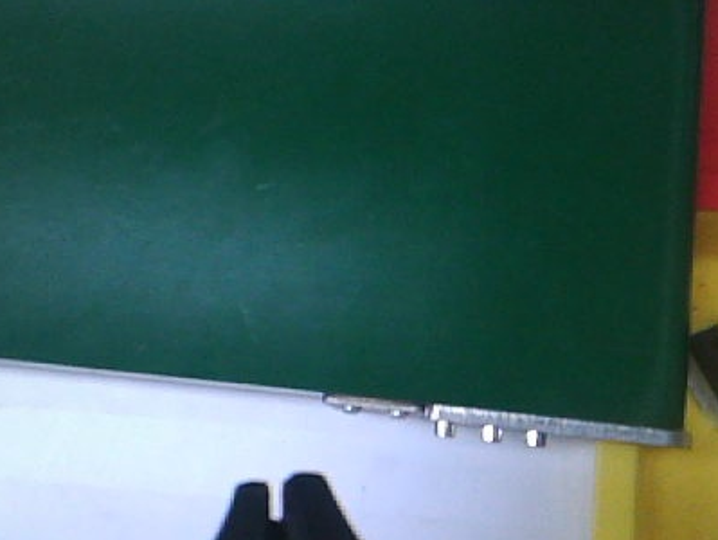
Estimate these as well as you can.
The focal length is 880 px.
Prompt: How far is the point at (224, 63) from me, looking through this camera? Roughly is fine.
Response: 0.30 m

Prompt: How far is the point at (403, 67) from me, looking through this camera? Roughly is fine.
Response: 0.30 m

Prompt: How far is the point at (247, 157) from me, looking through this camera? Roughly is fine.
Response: 0.30 m

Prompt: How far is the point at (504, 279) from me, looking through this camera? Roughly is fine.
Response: 0.29 m

